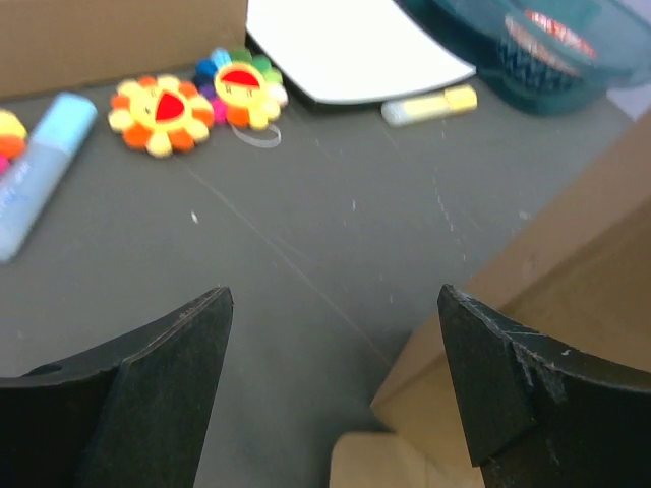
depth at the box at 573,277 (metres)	0.109
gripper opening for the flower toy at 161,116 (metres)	0.066
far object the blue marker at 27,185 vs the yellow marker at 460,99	yellow marker
